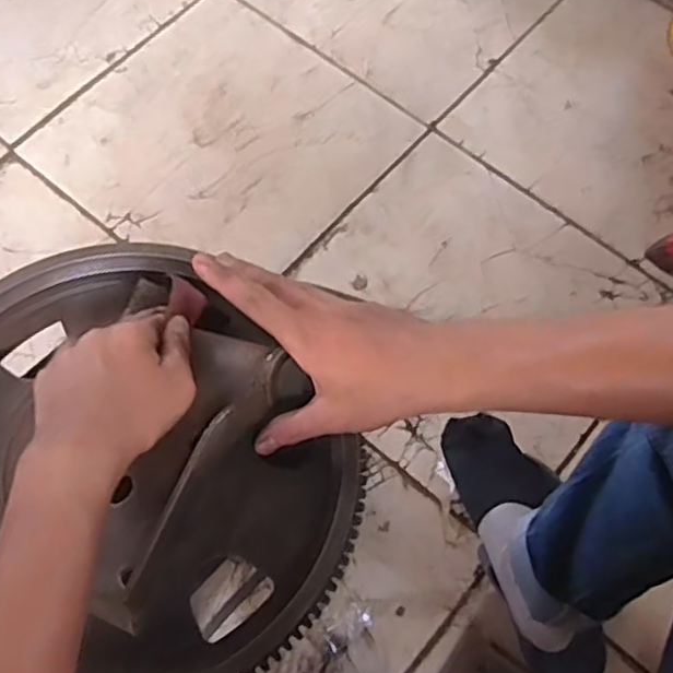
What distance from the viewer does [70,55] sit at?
1025 mm

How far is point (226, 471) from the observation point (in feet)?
1.561

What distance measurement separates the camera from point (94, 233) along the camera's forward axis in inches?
36.34

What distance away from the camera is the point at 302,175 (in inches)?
37.88

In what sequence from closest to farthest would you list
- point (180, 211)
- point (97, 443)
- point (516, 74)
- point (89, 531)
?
point (89, 531) < point (97, 443) < point (180, 211) < point (516, 74)

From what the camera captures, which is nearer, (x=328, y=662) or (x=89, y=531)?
(x=89, y=531)

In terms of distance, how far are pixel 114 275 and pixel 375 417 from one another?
231 millimetres

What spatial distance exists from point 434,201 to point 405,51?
10.24 inches

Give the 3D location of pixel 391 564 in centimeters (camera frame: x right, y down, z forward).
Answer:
(6.0, 25.0, 75.9)

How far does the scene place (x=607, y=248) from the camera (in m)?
0.946

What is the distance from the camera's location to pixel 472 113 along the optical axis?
1.032 m

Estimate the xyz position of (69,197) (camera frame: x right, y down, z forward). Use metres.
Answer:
(-0.351, -0.181, 0.933)

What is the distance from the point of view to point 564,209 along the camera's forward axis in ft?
3.179

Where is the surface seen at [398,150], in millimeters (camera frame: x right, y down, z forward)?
(83, -252, 994)

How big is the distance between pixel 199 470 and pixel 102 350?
8.8cm

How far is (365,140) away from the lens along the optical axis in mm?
993

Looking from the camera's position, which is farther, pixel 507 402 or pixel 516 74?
pixel 516 74

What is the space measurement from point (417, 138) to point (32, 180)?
52.3 cm

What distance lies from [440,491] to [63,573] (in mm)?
550

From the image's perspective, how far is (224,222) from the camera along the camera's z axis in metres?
0.936

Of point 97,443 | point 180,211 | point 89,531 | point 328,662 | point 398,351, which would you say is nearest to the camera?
point 89,531

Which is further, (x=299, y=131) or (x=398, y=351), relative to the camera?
(x=299, y=131)

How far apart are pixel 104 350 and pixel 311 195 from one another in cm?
59.5
